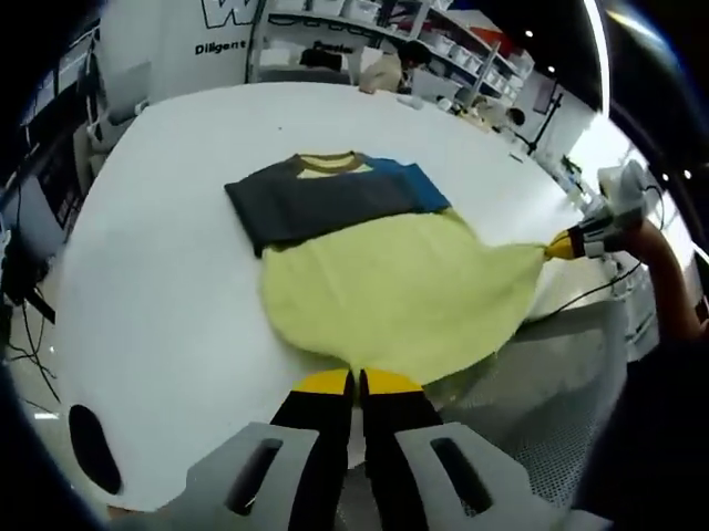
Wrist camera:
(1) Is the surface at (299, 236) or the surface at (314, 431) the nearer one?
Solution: surface at (314, 431)
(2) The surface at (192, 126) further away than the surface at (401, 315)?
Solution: Yes
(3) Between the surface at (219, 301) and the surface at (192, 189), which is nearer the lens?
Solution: surface at (219, 301)
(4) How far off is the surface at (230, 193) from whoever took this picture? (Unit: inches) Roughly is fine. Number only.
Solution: 10
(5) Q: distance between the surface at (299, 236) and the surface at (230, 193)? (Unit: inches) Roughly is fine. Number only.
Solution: 4
